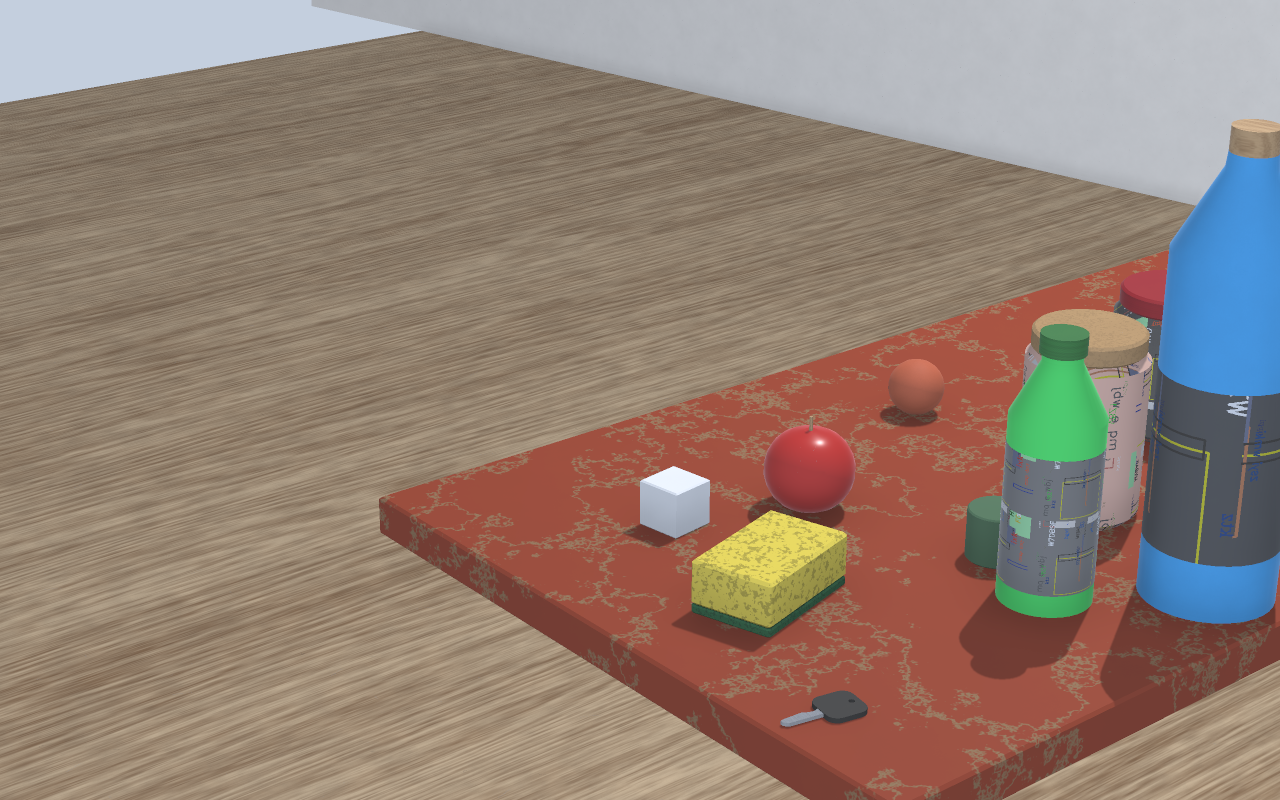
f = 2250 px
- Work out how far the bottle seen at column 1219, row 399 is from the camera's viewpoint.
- Maybe 136 centimeters.
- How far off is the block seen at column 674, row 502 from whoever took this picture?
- 151 centimeters, roughly.
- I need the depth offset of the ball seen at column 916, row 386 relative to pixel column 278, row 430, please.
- Depth difference is -216 centimeters.
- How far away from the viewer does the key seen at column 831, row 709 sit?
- Close to 131 centimeters.
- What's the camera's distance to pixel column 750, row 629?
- Estimated at 140 centimeters.
